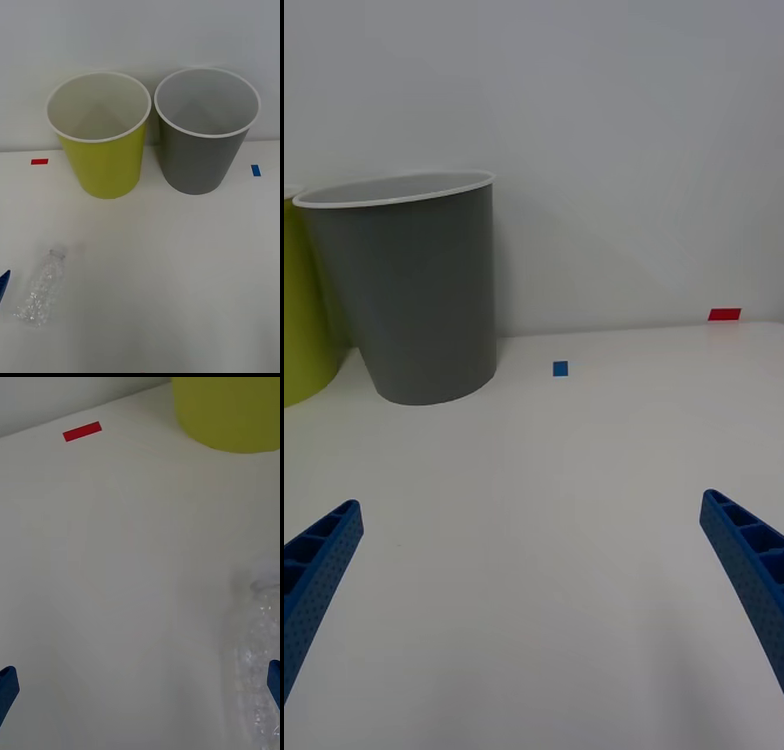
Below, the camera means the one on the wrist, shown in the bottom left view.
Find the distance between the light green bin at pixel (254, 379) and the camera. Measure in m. 0.286 metres
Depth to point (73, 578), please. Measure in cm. 30.6 centimetres
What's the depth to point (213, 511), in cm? 32.8 centimetres
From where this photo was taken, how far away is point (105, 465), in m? 0.378 metres
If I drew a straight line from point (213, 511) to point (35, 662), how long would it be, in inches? 8.3 inches
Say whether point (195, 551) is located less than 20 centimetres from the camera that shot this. no
